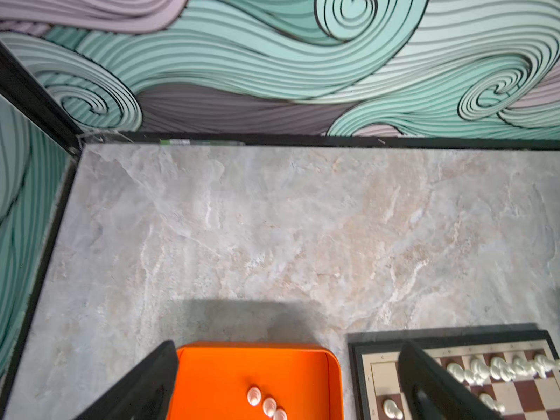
Query: If I'm looking through this camera, how far away is the spot at pixel (530, 123)?
Result: 18.3 inches
Query: What distance is the spot at pixel (501, 362) from the camera at?
Result: 11.4 inches
Query: Between the spot at pixel (530, 123) and the spot at pixel (501, 362), what's the distance?
Result: 17.6 inches
Query: Which would the camera see as farther away: the spot at pixel (507, 99) or the spot at pixel (346, 278)?
Result: the spot at pixel (507, 99)
Query: If you measured straight from the spot at pixel (507, 99) to the spot at pixel (399, 102) with a ruler, what would you get?
Result: 7.9 inches
Query: Along the viewing direction, how far away is the spot at pixel (24, 311)?
Result: 13.1 inches
Query: Distance from the spot at pixel (24, 311) to the spot at pixel (224, 146)?
Result: 14.0 inches
